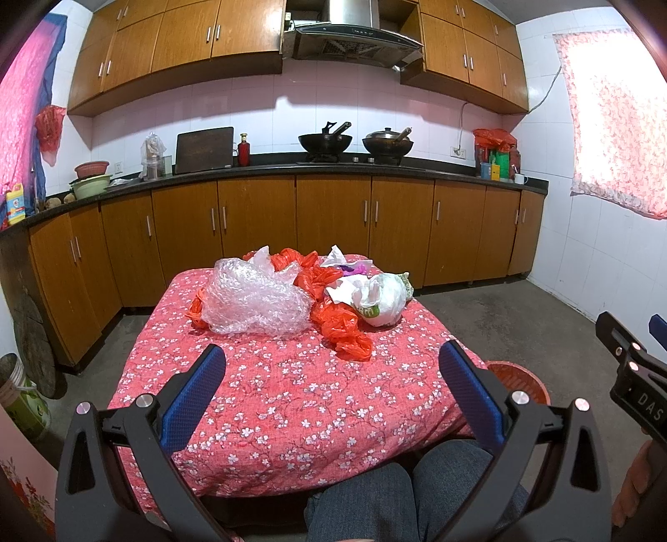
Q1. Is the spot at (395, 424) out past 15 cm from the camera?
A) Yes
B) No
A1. A

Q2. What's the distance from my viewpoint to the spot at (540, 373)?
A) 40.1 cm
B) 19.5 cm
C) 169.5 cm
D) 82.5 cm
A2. D

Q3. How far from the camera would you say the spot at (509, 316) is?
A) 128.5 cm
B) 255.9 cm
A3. A

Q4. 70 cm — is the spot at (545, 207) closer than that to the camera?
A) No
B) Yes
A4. A

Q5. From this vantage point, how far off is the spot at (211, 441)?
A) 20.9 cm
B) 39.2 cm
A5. A

